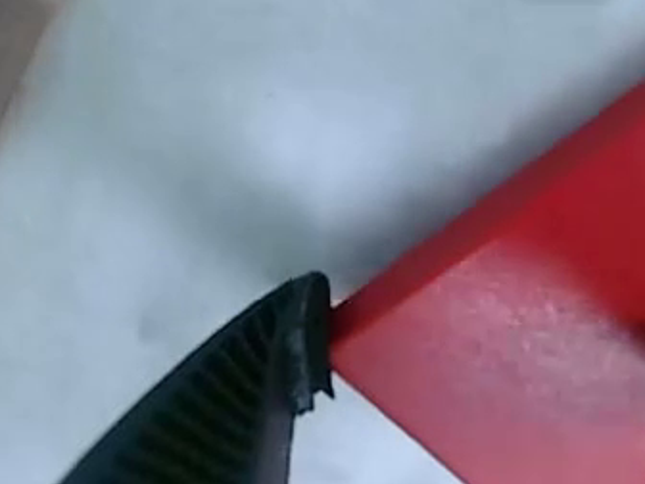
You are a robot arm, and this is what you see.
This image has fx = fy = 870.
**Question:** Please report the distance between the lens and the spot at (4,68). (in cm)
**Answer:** About 11.6 centimetres.

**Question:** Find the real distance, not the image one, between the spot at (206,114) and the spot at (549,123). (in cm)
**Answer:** About 4.9 centimetres.

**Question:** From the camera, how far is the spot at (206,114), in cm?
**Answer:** About 12.7 centimetres.

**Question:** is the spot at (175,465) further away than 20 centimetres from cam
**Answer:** No.

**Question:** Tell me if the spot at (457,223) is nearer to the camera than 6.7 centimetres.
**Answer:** No.

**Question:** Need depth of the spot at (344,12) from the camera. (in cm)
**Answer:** About 11.8 centimetres.

